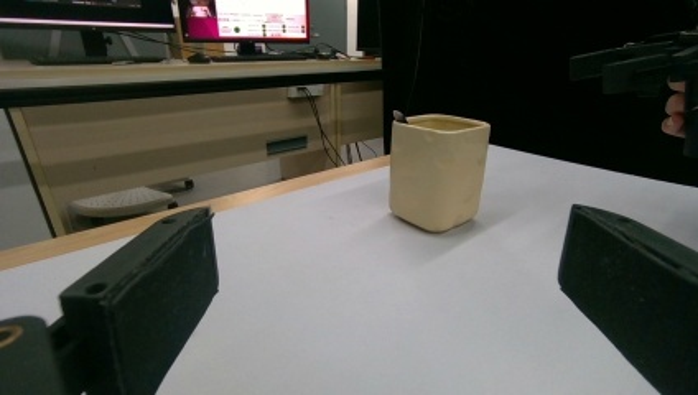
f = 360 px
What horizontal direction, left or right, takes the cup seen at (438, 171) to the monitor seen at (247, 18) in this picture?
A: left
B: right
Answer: A: left
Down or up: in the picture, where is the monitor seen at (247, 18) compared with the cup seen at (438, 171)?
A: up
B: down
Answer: A: up
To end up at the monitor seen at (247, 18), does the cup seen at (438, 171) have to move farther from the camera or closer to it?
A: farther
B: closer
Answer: A: farther
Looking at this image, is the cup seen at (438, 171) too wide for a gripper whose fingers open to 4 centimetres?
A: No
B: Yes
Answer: B: Yes
